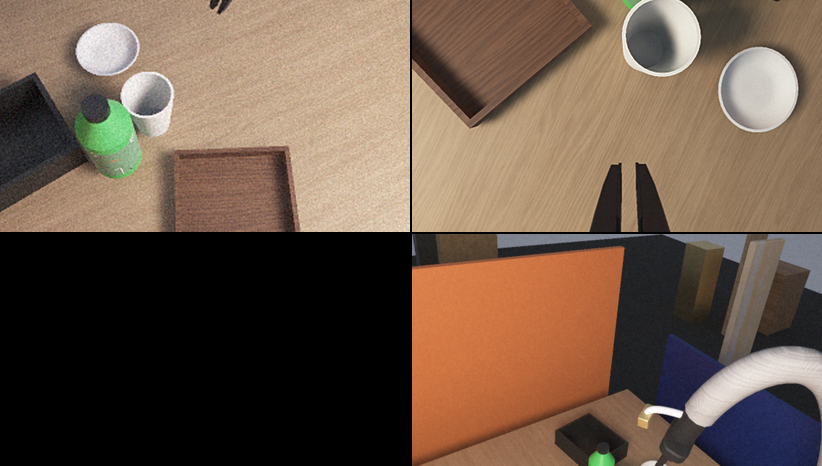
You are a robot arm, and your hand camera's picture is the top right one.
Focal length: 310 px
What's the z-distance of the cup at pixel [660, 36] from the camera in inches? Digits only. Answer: 12.7
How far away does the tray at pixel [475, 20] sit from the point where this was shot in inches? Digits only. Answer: 12.4
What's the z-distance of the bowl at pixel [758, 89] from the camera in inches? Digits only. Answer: 13.6
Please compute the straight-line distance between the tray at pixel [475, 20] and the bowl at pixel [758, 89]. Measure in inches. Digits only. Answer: 12.3
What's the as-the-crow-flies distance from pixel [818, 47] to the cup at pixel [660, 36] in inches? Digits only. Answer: 7.7
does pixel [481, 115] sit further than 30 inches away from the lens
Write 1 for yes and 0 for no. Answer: 0
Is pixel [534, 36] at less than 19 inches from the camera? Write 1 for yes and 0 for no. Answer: 1
